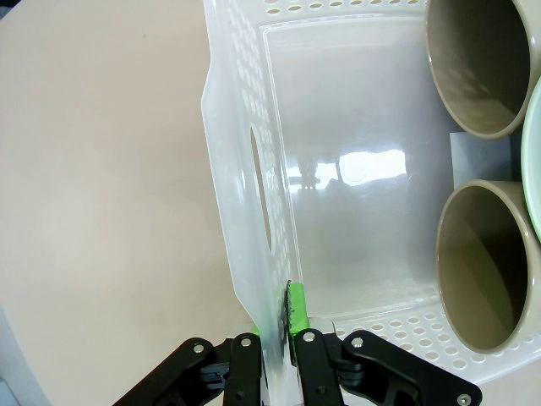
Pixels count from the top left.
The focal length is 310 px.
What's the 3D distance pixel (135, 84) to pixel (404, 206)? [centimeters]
20.7 centimeters
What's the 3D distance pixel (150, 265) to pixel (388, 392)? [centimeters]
19.5 centimeters
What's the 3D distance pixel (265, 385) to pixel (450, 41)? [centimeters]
18.5 centimeters
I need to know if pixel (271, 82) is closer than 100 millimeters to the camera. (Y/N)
N
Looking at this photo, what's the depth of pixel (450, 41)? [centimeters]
13.1 centimeters
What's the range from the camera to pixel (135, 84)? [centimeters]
19.9 centimeters
